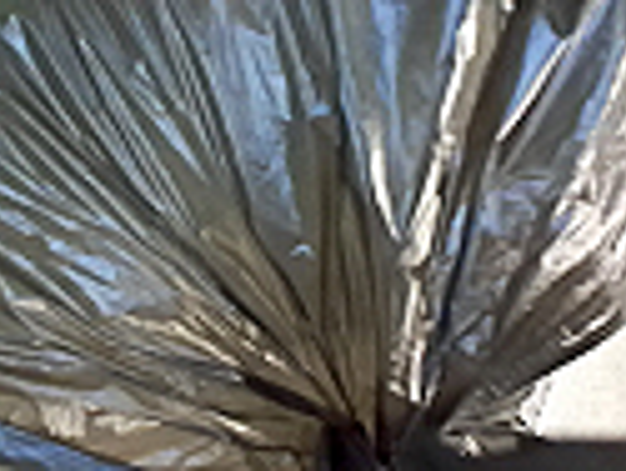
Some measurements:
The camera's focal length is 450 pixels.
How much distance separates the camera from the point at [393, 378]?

Roughly 12.9 cm

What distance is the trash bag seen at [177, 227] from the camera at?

Roughly 13.8 cm

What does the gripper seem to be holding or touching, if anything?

Apparently gathered, shiny plastic

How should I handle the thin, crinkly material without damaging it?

Grip the bunched folds and pull gently

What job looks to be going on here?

A plastic bag seems to be getting handled by its bunched-up part.

